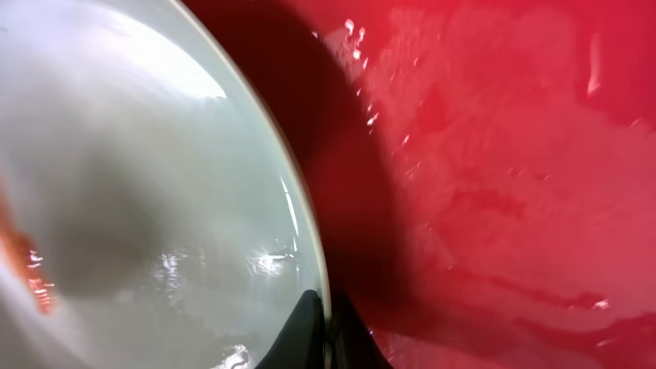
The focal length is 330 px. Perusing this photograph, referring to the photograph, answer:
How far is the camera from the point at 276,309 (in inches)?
4.12

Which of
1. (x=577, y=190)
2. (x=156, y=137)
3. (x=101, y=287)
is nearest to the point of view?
(x=577, y=190)

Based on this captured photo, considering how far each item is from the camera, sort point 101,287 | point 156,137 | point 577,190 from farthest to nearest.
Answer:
1. point 101,287
2. point 156,137
3. point 577,190

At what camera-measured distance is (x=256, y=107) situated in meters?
0.09

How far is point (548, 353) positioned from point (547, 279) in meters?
0.02

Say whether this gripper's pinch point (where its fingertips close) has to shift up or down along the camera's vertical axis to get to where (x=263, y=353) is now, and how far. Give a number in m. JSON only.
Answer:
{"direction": "down", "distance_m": 0.022}

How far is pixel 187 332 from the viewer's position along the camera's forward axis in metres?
0.12

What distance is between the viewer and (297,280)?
0.10m

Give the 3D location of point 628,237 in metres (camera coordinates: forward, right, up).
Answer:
(0.066, 0.061, -0.011)

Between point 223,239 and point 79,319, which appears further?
point 79,319

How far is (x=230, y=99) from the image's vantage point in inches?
3.49

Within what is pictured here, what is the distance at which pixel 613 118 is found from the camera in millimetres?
62

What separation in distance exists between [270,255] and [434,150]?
55mm

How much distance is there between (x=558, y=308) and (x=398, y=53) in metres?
0.07

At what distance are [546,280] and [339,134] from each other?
0.06m

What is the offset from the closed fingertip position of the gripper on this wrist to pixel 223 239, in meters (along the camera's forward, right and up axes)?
(0.008, -0.031, 0.017)

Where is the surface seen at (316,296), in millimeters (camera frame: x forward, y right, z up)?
(86, -2, -30)

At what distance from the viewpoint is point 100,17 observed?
0.09m

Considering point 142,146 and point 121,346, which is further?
point 121,346

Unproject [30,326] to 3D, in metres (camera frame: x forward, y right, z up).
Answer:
(0.151, -0.135, -0.066)

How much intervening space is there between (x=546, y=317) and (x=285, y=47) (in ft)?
0.30

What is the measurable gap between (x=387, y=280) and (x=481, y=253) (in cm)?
2.5

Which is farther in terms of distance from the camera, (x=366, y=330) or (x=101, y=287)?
(x=101, y=287)

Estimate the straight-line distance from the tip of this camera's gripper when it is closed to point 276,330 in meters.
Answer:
0.02

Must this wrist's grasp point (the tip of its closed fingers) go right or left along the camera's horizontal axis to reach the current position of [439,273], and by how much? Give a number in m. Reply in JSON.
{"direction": "right", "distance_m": 0.029}

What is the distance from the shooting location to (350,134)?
0.276ft

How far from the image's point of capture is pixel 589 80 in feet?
0.20
